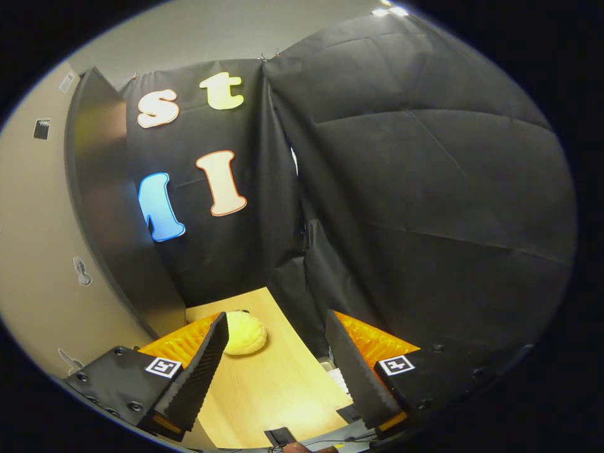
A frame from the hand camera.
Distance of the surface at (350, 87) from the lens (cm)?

It's roughly 50.5 cm from the lens.

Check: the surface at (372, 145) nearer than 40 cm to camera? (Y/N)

N.

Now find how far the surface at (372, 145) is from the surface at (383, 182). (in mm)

Roughly 134 mm in a straight line.

